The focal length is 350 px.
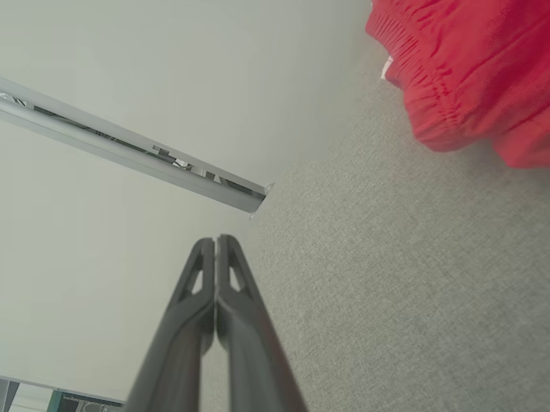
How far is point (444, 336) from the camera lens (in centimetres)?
17.3

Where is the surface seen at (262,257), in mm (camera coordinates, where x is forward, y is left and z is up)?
(368, 14, -53)

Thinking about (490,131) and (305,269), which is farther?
(305,269)

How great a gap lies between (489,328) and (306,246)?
0.507ft

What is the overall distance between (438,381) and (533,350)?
0.042 m

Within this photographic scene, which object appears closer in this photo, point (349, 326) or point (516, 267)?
point (516, 267)

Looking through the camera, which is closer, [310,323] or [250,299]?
[250,299]

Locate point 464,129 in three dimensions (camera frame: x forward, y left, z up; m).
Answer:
(0.161, -0.079, 0.033)

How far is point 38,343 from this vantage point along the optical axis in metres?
0.822

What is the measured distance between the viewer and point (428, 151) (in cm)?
21.8

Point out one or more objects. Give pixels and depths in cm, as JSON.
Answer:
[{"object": "garment", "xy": [513, 31], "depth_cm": 14.3}]

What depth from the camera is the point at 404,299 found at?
19.7 cm

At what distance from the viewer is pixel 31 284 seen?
702 mm

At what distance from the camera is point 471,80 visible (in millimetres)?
152

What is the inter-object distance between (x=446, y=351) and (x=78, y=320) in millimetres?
868

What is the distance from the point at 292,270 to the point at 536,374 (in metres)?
0.184

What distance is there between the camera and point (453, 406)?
15.9 centimetres

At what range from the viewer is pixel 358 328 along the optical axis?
21.8cm
